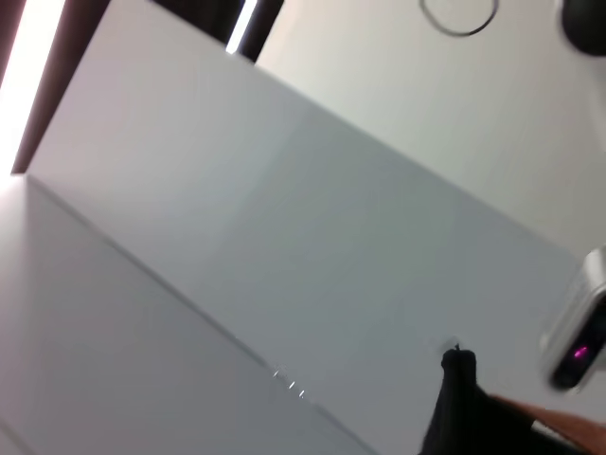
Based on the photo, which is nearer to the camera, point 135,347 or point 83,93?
point 135,347

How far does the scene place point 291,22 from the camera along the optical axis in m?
1.665

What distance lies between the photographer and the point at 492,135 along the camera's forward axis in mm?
1345

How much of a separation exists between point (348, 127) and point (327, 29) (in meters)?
0.740

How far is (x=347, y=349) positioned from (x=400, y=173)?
27.8cm

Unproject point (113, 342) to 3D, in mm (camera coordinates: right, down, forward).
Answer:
(-253, 155, 800)

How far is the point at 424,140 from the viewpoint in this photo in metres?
1.398

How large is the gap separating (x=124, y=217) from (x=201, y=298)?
0.205 m

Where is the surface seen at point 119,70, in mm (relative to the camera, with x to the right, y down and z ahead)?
(-317, -286, 1041)

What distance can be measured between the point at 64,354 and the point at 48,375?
0.121 feet

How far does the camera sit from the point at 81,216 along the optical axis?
3.359 ft

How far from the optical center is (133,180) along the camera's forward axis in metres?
1.012

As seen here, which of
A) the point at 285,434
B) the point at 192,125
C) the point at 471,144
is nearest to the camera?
the point at 285,434

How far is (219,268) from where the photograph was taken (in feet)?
3.122

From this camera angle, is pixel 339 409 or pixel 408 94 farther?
pixel 408 94

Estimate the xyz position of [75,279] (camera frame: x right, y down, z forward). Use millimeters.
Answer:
(-334, 74, 877)

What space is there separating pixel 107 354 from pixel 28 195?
398mm

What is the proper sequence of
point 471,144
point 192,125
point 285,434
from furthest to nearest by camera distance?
point 471,144
point 192,125
point 285,434

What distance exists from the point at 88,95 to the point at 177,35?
20.0 cm

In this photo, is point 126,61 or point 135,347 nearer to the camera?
point 135,347

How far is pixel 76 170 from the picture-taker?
3.439ft

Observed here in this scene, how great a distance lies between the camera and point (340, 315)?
885mm

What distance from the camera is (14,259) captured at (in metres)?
0.858
